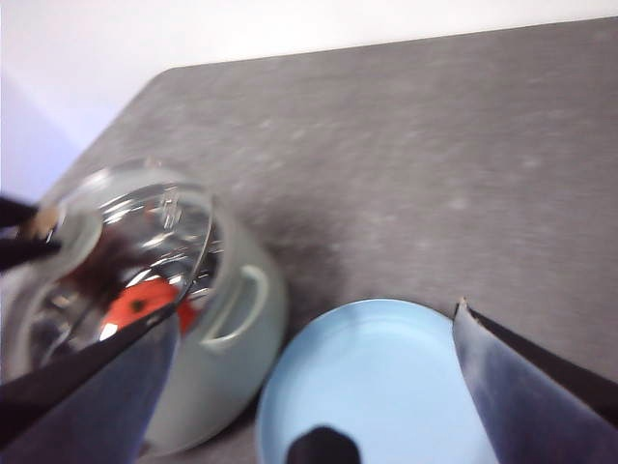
Q: The spot at pixel (x=173, y=232) — depth?
A: 95.9 centimetres B: 45.5 centimetres
A: B
Q: From the camera's viewpoint, is the plate at (x=377, y=388) closer in than the steamer at (x=233, y=338)?
A: Yes B: No
A: B
Q: Distance from camera to the lid at (x=146, y=222): does it exceed 80 centimetres?
A: No B: Yes
A: A
Q: closer one? the spot at pixel (x=157, y=441) / the orange-red pumpkin at (x=143, y=303)
A: the orange-red pumpkin at (x=143, y=303) B: the spot at pixel (x=157, y=441)
A: B
Q: How far away does the spot at pixel (x=323, y=362) sit from the point where this was shot?
A: 80.2 centimetres B: 40.8 centimetres
A: B
Q: Please compute the straight-line distance between the steamer at (x=233, y=338) and the lid at (x=146, y=222).
A: 19.5 centimetres B: 11.3 centimetres
A: A
Q: How much is the distance from the orange-red pumpkin at (x=143, y=303) to the plate at (x=377, y=388)?
A: 22.4 centimetres B: 35.2 centimetres
A: A
Q: How far into the scene is the spot at pixel (x=428, y=228), counting from the camera?
A: 23.9 centimetres B: 46.4 centimetres
A: B
